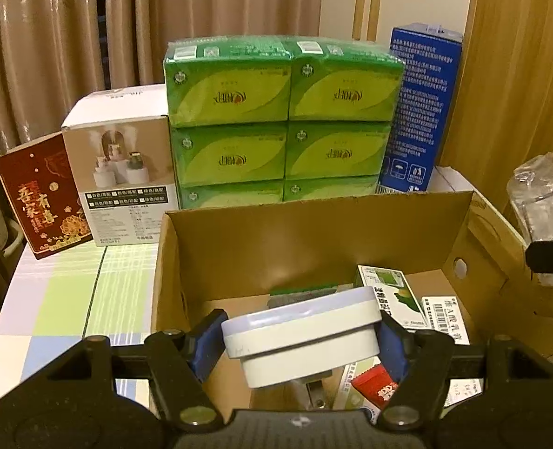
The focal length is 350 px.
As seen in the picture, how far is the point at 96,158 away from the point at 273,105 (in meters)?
0.213

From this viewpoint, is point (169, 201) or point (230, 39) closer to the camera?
point (230, 39)

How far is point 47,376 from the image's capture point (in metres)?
0.067

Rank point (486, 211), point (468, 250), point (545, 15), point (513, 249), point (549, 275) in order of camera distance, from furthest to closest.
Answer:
point (545, 15) > point (468, 250) > point (486, 211) > point (513, 249) > point (549, 275)

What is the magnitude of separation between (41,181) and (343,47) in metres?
0.391

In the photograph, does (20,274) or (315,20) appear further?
(315,20)

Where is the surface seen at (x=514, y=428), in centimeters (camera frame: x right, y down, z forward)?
(4.4, 3.8, 4.5)

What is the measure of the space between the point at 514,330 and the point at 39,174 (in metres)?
0.564

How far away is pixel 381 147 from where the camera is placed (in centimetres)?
42.5

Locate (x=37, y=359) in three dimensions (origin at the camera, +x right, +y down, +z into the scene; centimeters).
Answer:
(-27.1, 14.8, 29.8)

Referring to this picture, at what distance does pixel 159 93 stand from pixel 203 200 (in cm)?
14.9

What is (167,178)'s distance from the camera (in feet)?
1.302

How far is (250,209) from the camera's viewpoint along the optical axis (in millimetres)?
311

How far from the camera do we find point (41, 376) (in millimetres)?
65

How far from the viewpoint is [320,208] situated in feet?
1.069

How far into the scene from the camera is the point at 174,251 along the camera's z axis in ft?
0.945

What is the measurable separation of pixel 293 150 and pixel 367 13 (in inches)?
25.00

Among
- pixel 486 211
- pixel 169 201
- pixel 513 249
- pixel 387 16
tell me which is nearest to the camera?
pixel 513 249

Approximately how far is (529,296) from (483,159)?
0.507 meters

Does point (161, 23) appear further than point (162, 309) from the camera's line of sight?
Yes

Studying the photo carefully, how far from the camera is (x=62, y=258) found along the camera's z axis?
419 mm

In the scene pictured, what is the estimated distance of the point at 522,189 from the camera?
168 mm

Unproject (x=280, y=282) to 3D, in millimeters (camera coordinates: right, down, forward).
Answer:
(4, 64, 382)
